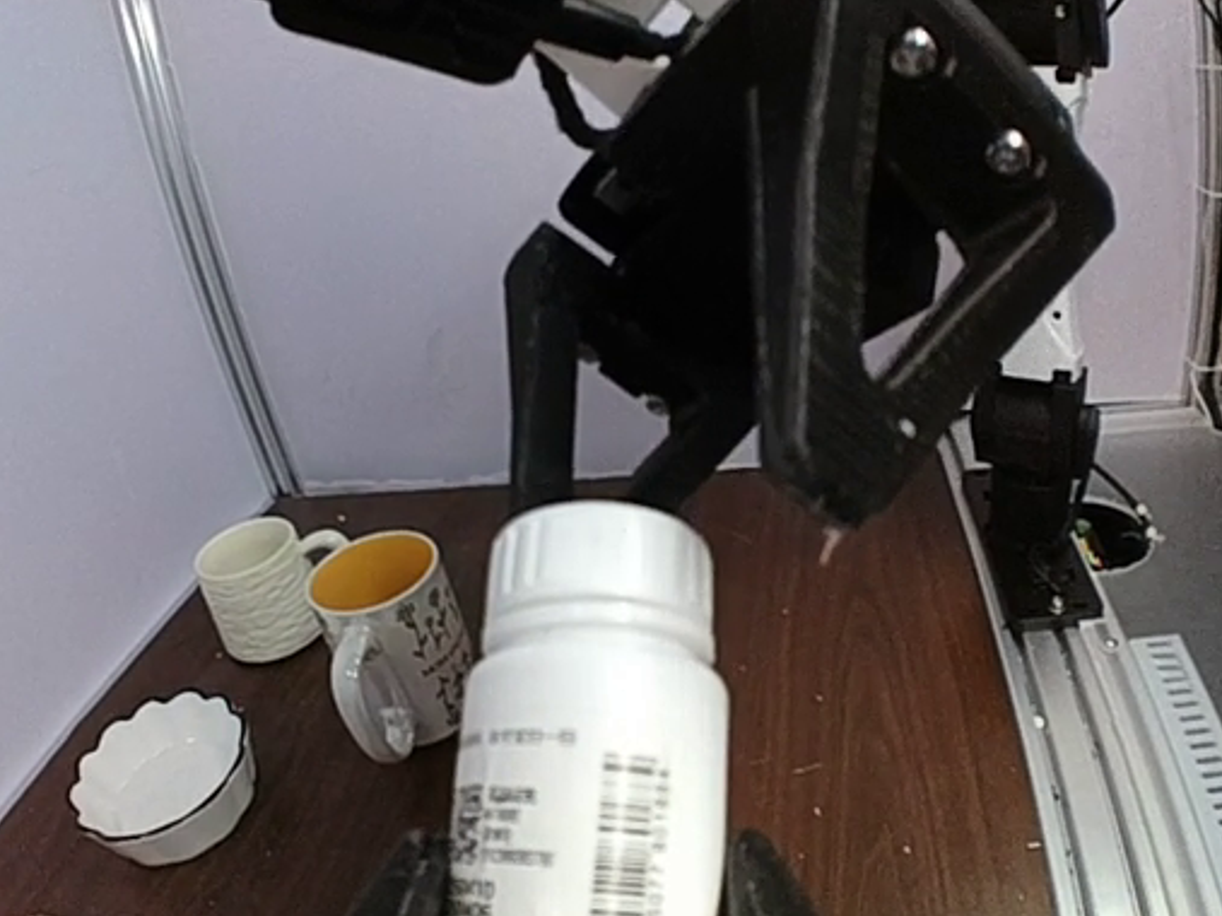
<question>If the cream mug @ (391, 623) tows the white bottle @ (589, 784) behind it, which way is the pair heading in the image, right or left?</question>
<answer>Left</answer>
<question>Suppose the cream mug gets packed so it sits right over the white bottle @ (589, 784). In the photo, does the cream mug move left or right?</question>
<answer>Right</answer>
